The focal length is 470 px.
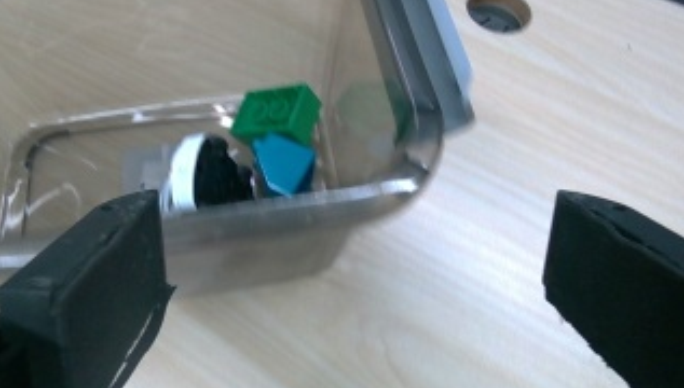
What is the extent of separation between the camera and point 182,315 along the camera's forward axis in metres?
0.245

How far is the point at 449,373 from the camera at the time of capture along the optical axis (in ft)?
0.801

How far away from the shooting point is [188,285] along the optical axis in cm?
25.0

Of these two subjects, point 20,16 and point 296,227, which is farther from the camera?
point 20,16

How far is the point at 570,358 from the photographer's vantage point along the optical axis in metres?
0.252

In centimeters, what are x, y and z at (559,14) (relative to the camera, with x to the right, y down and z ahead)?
(16.7, -13.9, 36.5)

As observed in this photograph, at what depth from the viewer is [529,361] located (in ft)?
0.821

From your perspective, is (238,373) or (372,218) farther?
(238,373)

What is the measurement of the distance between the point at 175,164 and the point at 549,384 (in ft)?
0.702

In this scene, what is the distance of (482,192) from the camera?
0.954 ft

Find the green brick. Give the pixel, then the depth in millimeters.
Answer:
(277, 115), 265 millimeters

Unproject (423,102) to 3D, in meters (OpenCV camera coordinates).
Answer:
(0.027, -0.030, 0.156)

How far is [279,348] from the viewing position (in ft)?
0.796

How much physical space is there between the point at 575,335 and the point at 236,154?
216 mm

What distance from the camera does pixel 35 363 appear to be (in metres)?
0.060

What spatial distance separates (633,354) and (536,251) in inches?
8.26

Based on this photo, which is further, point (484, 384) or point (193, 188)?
point (484, 384)

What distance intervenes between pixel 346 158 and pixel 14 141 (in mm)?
211
